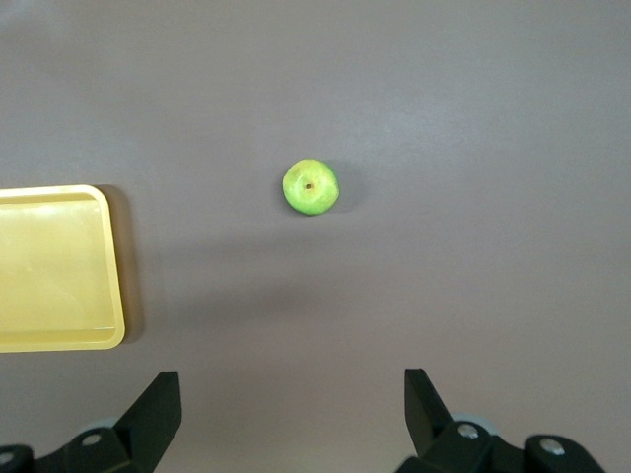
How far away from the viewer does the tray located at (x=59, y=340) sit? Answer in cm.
60.8
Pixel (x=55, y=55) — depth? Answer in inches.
22.6
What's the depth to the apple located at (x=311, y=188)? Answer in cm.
51.5
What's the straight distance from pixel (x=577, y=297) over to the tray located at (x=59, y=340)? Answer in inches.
32.2
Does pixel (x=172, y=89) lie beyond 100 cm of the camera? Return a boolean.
False
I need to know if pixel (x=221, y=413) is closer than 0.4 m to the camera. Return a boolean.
False
